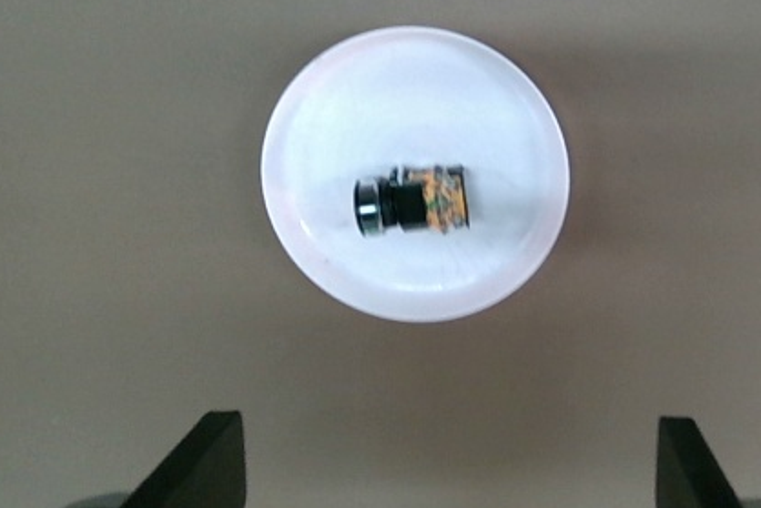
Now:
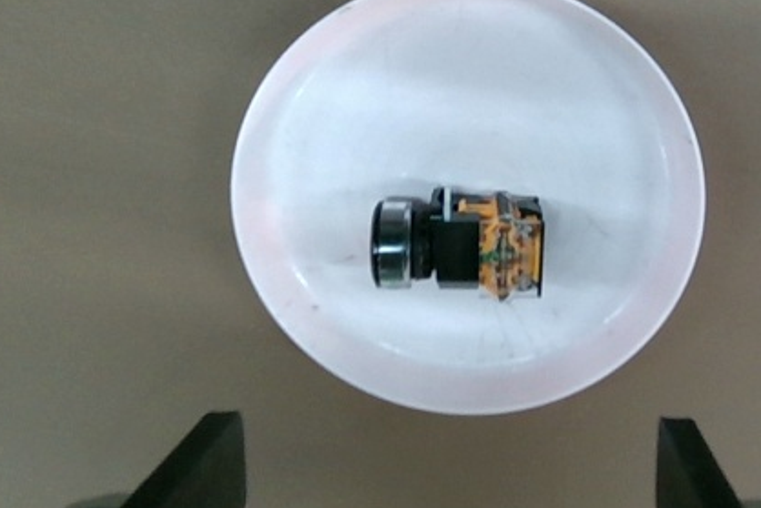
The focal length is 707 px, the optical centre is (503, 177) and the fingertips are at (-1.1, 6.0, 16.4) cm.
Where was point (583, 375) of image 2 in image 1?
[511, 281]
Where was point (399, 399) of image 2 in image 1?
[391, 313]
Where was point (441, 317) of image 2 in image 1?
[410, 253]
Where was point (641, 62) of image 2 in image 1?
[513, 72]
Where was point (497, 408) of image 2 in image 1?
[461, 313]
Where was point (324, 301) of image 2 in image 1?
[333, 254]
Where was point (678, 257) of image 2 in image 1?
[557, 192]
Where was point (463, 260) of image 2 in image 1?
[415, 209]
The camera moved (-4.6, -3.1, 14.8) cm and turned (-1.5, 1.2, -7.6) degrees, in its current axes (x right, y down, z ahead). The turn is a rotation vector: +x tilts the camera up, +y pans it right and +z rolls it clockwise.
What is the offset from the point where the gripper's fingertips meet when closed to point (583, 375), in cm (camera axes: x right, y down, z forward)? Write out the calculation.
Match in image 1: (511, 281)
Lens distortion: small
Corrected for the turn = (511, 281) rotated by (1.5, -1.2, 7.6) degrees = (484, 261)
Shift in y = 261 - 375 = -114 px
Pixels from centre = 261 - 177 = 84 px
Depth = (focal length × move down - pixels from centre × move ahead) / shift = (707 × (-3.1) - 84 × 14.8) / (-114) = (-2191.7 - 1243.2) / (-114) = -3434.9 / (-114) = 30.1 cm
Right of the camera = (x - centre x) × depth / focal length = (583 - 503) × 30.1 / 707 = 3.4 cm
Down from the camera = (y - centre y) × depth / focal length = (375 - 177) × 30.1 / 707 = 8.4 cm
Offset = (right, down, depth) - fingertips = (3.4, 8.4, 30.1) - (-1.1, 6.0, 16.4) = (4.5, 2.4, 13.7) cm
Between the fingers? no
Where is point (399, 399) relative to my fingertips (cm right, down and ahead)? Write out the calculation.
Match in image 1: (391, 313)
Lens distortion: small
Corrected for the turn = (391, 313) rotated by (1.5, -1.2, 7.6) degrees = (361, 277)
Shift in y = 277 - 399 = -122 px
Pixels from centre = 277 - 177 = 100 px
Depth = (focal length × move down - pixels from centre × move ahead) / shift = (707 × (-3.1) - 100 × 14.8) / (-122) = (-2191.7 - 1480) / (-122) = -3671.7 / (-122) = 30.1 cm
Right of the camera = (x - centre x) × depth / focal length = (399 - 503) × 30.1 / 707 = -4.4 cm
Down from the camera = (y - centre y) × depth / focal length = (399 - 177) × 30.1 / 707 = 9.5 cm
Offset = (right, down, depth) - fingertips = (-4.4, 9.5, 30.1) - (-1.1, 6.0, 16.4) = (-3.3, 3.5, 13.7) cm
Between the fingers? no
